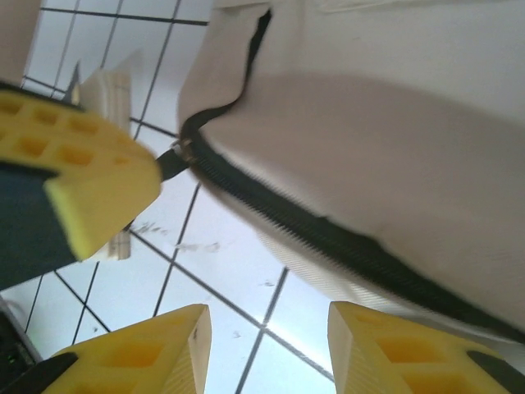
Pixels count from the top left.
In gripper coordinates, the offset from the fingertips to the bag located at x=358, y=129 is 49mm to the right, 29mm up and 103mm forward.
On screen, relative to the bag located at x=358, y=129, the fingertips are lower.
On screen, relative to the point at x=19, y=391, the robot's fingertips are higher.
